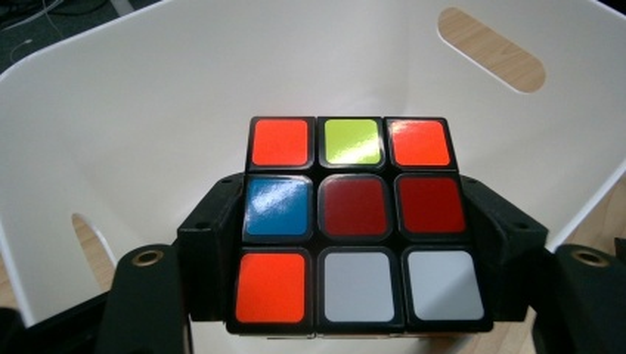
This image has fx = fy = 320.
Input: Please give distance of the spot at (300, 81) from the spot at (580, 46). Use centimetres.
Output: Estimated: 17.1 cm.
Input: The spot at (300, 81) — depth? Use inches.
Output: Roughly 9.8 in from the viewpoint.
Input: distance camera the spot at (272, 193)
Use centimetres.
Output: 8.5 cm or so.
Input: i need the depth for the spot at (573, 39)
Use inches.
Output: 6.7 in.
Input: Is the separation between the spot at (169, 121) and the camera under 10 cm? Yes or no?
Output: no
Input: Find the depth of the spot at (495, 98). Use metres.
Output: I'd say 0.222 m.
